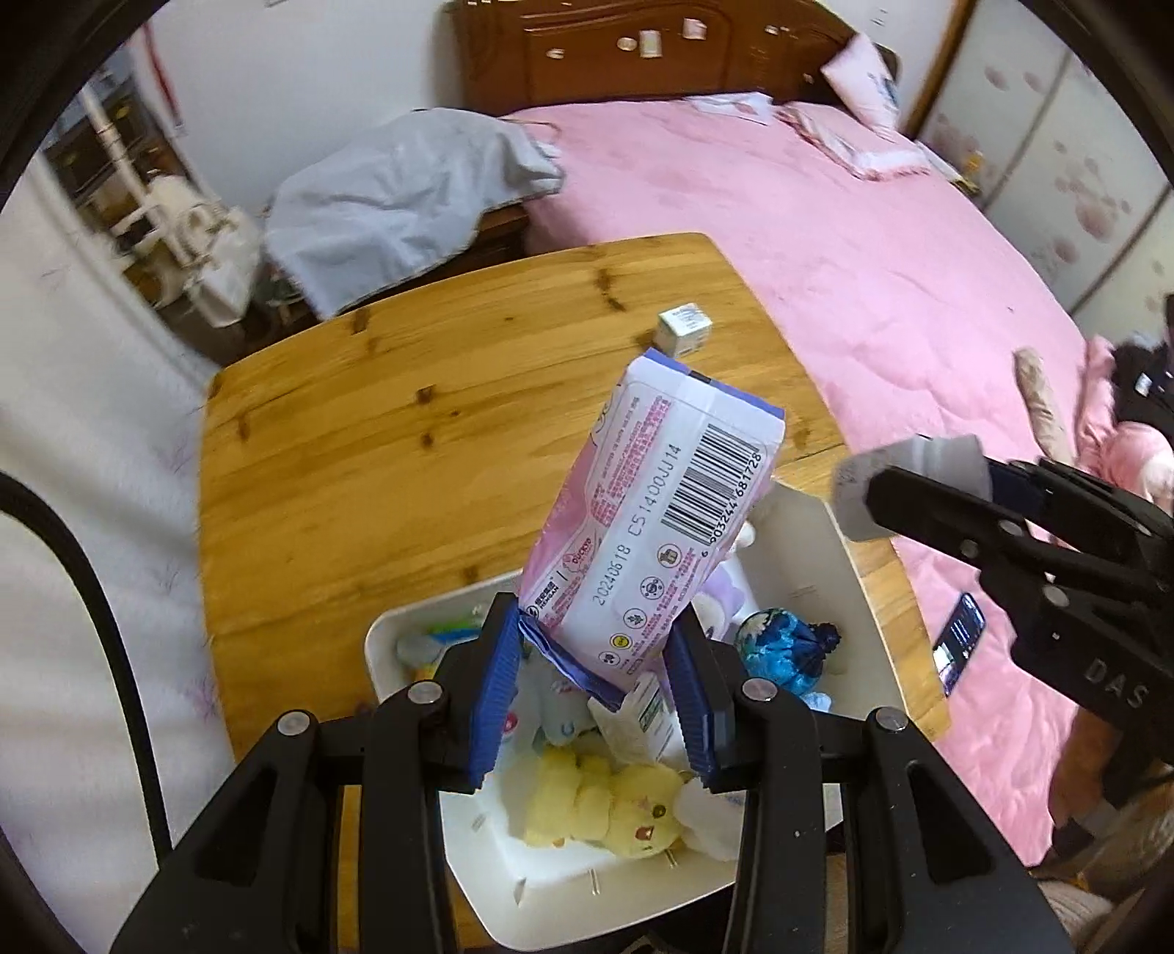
Prompt: Turn this picture through a full turn: is the phone then on the right or left of it?
Response: Right.

Prompt: Which way, left or right, should you tell someone standing in front of the camera and facing it to turn so the phone is straight ahead?
Response: Left.

Prompt: Would a depth camera at this viewpoint give the phone a lesser depth reading than the yellow plush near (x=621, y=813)?
Response: No.

Prompt: Suppose the image is rotated 180 degrees. Which of the yellow plush or the pink-and-white pack would end up nearer the bottom edge?
Response: The pink-and-white pack.

